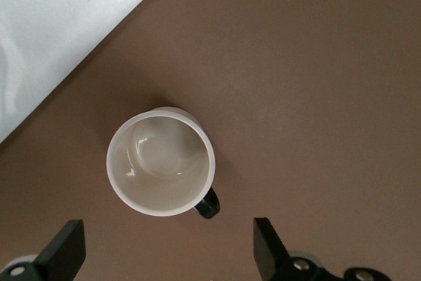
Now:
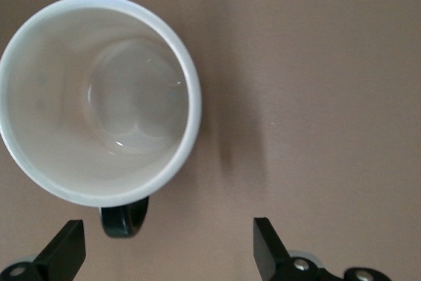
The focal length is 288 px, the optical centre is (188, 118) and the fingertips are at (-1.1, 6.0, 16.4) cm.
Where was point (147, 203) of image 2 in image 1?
[213, 191]
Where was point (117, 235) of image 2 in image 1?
[211, 214]
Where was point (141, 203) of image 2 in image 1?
[210, 193]
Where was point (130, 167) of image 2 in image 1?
[193, 180]
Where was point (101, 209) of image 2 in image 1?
[195, 207]
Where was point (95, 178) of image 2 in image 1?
[183, 195]
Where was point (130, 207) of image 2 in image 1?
[207, 198]
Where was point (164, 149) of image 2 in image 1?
[202, 159]
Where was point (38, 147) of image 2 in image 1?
[147, 201]
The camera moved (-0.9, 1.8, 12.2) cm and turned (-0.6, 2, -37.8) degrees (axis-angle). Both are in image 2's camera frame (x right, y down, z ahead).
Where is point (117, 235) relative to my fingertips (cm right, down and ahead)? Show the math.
Match in image 1: (211, 214)
Lens distortion: small
With the camera's turn undone = (211, 214) rotated by (0.6, -2, 37.8) degrees = (139, 202)
Shift in y = 202 - 235 = -33 px
Pixels from centre = 202 - 118 = 84 px
Depth = (focal length · move down - pixels from centre · move ahead) / shift = (288 · 1.8 - 84 · 12.2) / (-33) = (518.4 - 1024.8) / (-33) = -506.4 / (-33) = 15.3 cm
Right of the camera = (x - centre x) · depth / focal length = (117 - 188) · 15.3 / 288 = -3.8 cm
Down from the camera = (y - centre y) · depth / focal length = (235 - 118) · 15.3 / 288 = 6.2 cm
Offset = (right, down, depth) - fingertips = (-3.8, 6.2, 15.3) - (-1.1, 6.0, 16.4) = (-2.7, 0.2, -1.1) cm
Between the fingers? maybe
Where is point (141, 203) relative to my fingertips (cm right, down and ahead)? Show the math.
Match in image 1: (210, 193)
Lens distortion: small
With the camera's turn undone = (210, 193) rotated by (0.6, -2, 37.8) degrees = (151, 185)
Shift in y = 185 - 203 = -18 px
Pixels from centre = 185 - 118 = 67 px
Depth = (focal length · move down - pixels from centre · move ahead) / shift = (288 · 1.8 - 67 · 12.2) / (-18) = (518.4 - 817.4) / (-18) = -299 / (-18) = 16.6 cm
Right of the camera = (x - centre x) · depth / focal length = (141 - 188) · 16.6 / 288 = -2.7 cm
Down from the camera = (y - centre y) · depth / focal length = (203 - 118) · 16.6 / 288 = 4.9 cm
Offset = (right, down, depth) - fingertips = (-2.7, 4.9, 16.6) - (-1.1, 6.0, 16.4) = (-1.6, -1.1, 0.2) cm
Between the fingers? maybe
